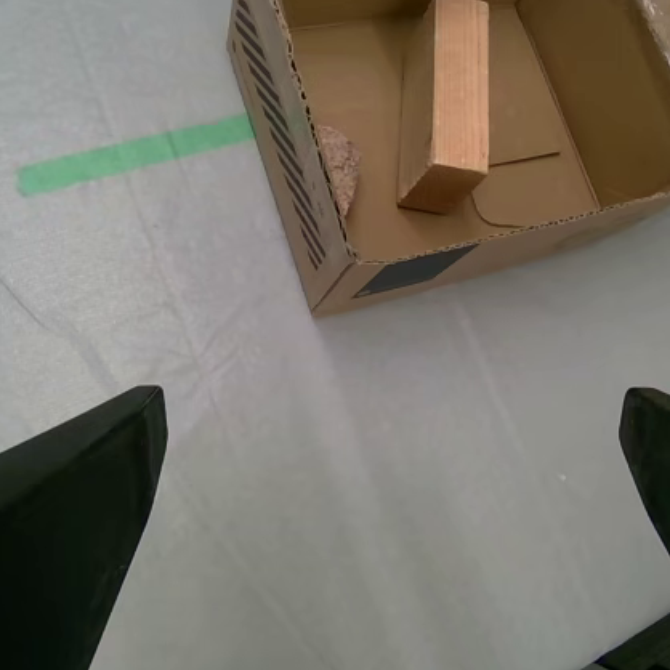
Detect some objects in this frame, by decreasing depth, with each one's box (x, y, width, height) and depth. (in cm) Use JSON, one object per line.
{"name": "brown rock", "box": [316, 125, 46, 91], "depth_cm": 38.0}
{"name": "green tape strip", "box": [18, 114, 235, 82], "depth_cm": 37.3}

